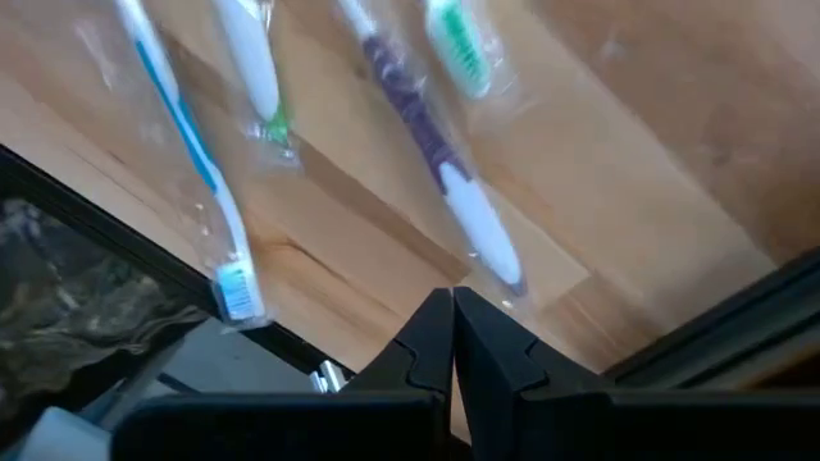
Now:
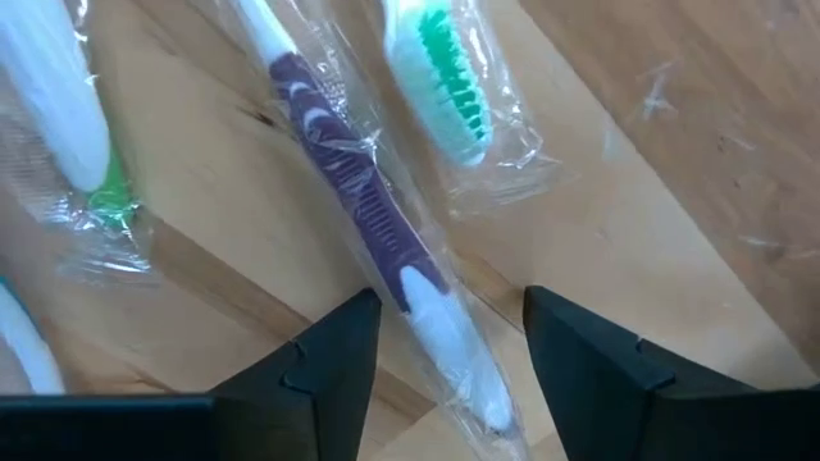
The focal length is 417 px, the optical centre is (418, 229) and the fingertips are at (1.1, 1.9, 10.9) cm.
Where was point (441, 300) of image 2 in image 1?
[466, 185]
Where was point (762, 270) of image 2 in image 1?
[717, 174]
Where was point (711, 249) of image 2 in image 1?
[669, 155]
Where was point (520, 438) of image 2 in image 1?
[528, 296]
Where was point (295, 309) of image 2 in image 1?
[378, 197]
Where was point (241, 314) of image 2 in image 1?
[347, 199]
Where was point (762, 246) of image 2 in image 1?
[710, 153]
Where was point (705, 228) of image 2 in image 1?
[660, 137]
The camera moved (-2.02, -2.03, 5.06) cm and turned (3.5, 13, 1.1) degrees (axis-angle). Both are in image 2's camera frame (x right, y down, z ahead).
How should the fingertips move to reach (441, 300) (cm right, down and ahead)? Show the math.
In image 1: (466, 185)
Lens distortion: small
Without the rotation = (466, 185) rotated by (-3.5, -13, -1.1) degrees = (370, 211)
Shift in y = 211 - 300 = -89 px
Pixels from centre = 211 - 229 = -18 px
Depth = (focal length * move down - pixels from centre * move ahead) / shift = (417 * (-2.03) - (-18) * 5.06) / (-89) = (-846.51 - (-91.08)) / (-89) = -755.43 / (-89) = 8.5 cm
Right of the camera = (x - centre x) * depth / focal length = (441 - 418) * 8.5 / 417 = 0.5 cm
Down from the camera = (y - centre y) * depth / focal length = (300 - 229) * 8.5 / 417 = 1.4 cm
Offset = (right, down, depth) - fingertips = (0.5, 1.4, 8.5) - (1.1, 1.9, 10.9) = (-0.6, -0.5, -2.4) cm
Between the fingers? maybe
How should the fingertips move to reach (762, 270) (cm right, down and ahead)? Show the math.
In image 1: (717, 174)
Lens distortion: small
Without the rotation = (717, 174) rotated by (-3.5, -13, -1.1) degrees = (590, 201)
Shift in x = 590 - 762 = -172 px
Pixels from centre = 590 - 418 = 172 px
Depth = (focal length * move right - pixels from centre * move ahead) / shift = (417 * (-2.02) - 172 * 5.06) / (-172) = (-842.34 - 870.32) / (-172) = -1712.66 / (-172) = 10.0 cm
Right of the camera = (x - centre x) * depth / focal length = (762 - 418) * 10.0 / 417 = 8.2 cm
Down from the camera = (y - centre y) * depth / focal length = (270 - 229) * 10.0 / 417 = 1.0 cm
Offset = (right, down, depth) - fingertips = (8.2, 1.0, 10.0) - (1.1, 1.9, 10.9) = (7.1, -0.9, -0.9) cm
Between the fingers? no
